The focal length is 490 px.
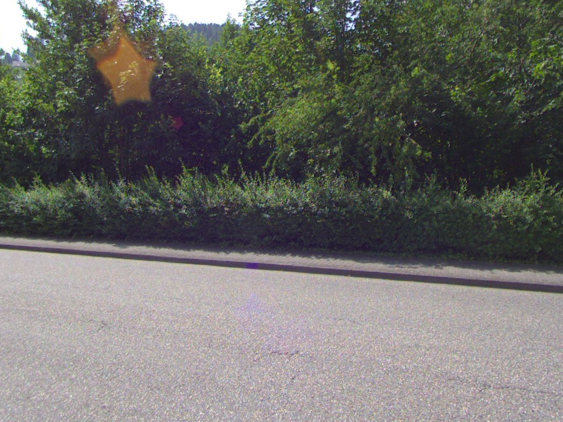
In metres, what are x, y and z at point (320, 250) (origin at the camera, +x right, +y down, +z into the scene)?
(0.72, 0.73, 9.60)

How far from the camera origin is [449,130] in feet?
34.7

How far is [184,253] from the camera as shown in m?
9.34

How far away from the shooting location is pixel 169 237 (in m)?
11.2

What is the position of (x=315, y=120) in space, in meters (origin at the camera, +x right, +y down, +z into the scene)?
(0.77, -2.01, 11.47)

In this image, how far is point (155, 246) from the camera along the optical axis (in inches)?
395

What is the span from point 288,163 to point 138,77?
4624mm

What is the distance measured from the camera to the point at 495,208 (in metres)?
8.87

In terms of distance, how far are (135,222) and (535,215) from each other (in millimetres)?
8075

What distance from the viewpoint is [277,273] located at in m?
7.88

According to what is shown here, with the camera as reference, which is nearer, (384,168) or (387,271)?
(387,271)

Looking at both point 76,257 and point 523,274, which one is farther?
point 76,257

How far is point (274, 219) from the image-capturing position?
10.2 metres

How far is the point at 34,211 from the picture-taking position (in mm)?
12243

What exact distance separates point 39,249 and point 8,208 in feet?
11.7

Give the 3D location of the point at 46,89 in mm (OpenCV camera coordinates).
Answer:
(-7098, -3550, 13898)

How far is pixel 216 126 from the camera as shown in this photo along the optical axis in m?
12.9

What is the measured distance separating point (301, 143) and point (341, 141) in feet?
8.63

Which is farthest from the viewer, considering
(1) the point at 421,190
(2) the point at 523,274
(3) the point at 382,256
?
(1) the point at 421,190

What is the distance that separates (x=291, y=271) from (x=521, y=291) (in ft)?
10.4

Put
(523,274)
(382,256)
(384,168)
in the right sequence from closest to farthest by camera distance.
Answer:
(523,274), (382,256), (384,168)

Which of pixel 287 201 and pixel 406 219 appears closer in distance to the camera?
pixel 406 219

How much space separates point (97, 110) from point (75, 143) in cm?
130
